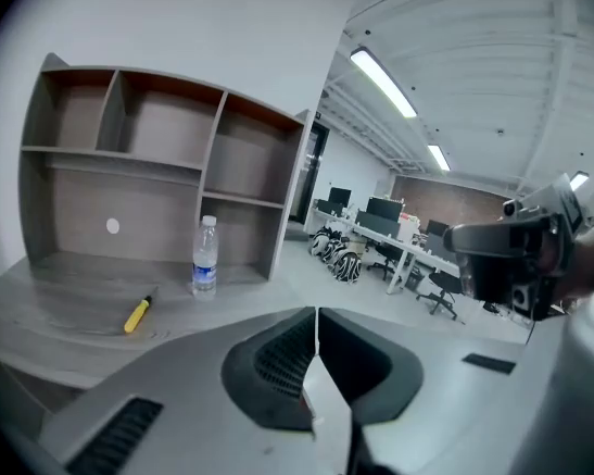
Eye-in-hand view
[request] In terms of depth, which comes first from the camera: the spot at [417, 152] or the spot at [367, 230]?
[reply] The spot at [367, 230]
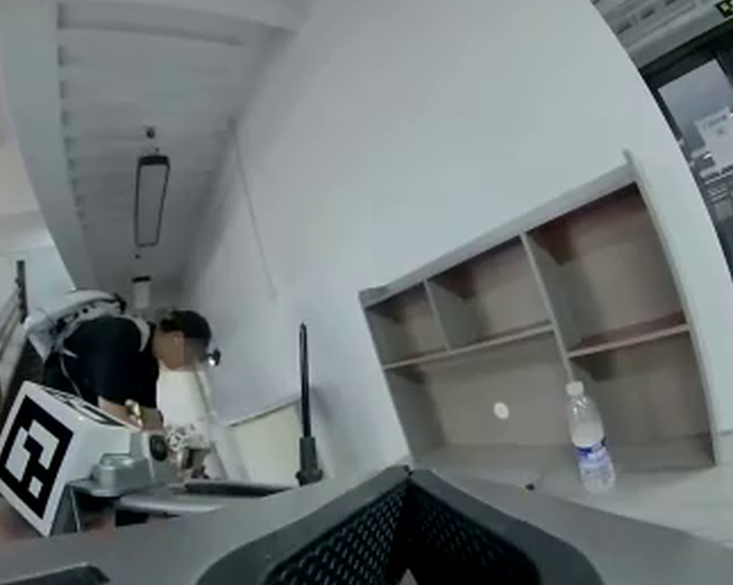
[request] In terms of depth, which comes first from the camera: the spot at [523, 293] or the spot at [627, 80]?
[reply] The spot at [627, 80]
